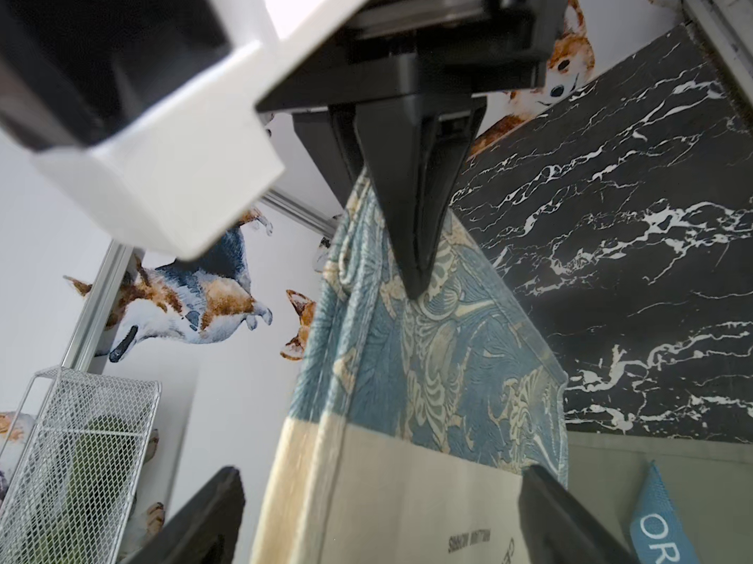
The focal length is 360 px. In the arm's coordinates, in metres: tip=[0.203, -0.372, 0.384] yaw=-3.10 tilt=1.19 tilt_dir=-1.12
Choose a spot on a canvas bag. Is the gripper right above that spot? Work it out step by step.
Canvas bag: at (415, 403)
Spot straight below the gripper: (665, 506)
Error right in the image ≈ -0.010 m
Error up in the image ≈ 0.026 m
Image right, in the arm's axes = (cos(yaw), sin(yaw)) = (cos(-3.10), sin(-3.10)) = (-0.999, -0.042)
Image up, in the arm's axes = (-sin(yaw), cos(yaw)) = (0.042, -0.999)
Move = error right * image right + error up * image up = -0.010 * (-0.999, -0.042) + 0.026 * (0.042, -0.999) = (0.011, -0.026) m
Goal = tip + move = (0.203, -0.372) + (0.011, -0.026) = (0.214, -0.398) m
Length of the move = sqrt(0.011^2 + (-0.026)^2) = 0.028 m
Lined up (within 0.02 m)? 0.028 >= 0.02, so no
